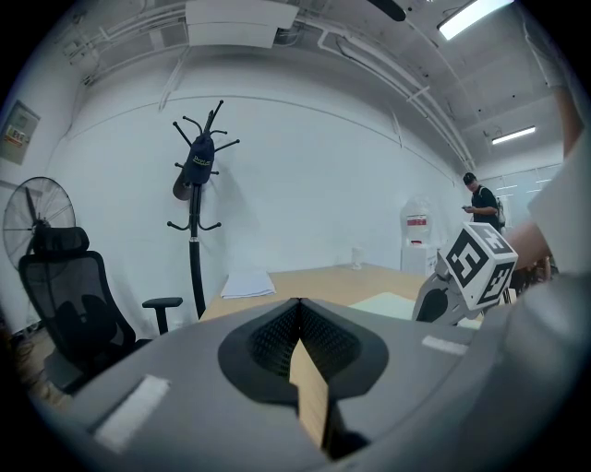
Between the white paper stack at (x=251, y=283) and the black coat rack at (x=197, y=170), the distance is 579 mm.
